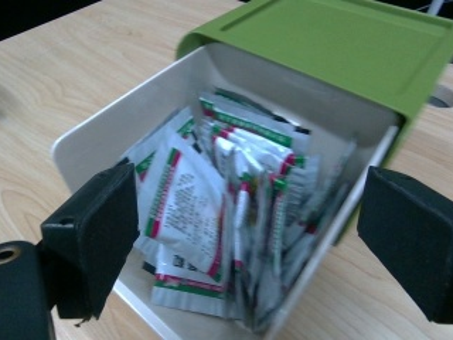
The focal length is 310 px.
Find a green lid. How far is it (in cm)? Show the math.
Pixel: (375, 47)
Endpoints: (223, 14), (439, 71)
Span in pixels = sqrt((439 - 223)**2 + (71 - 14)**2) = 223 px
Real span ~ 13.6 cm
Distance = focal length * real span / span in pixels = 310 * 13.6 / 223 = 18.9 cm
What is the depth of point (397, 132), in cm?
15.1
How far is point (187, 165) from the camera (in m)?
0.189
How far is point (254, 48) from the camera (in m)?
0.181
